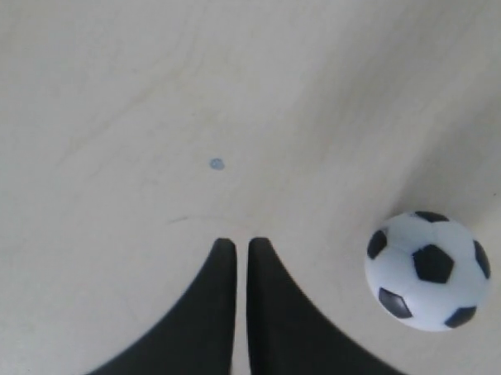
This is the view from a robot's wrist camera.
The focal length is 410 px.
Prompt: Estimate depth: the ball. Measure in centimetres. Return JSON.
Response: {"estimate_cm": 11.4}

Prompt: With respect to the gripper, is the ball located on the left or on the right? Return JSON.
Response: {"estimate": "right"}

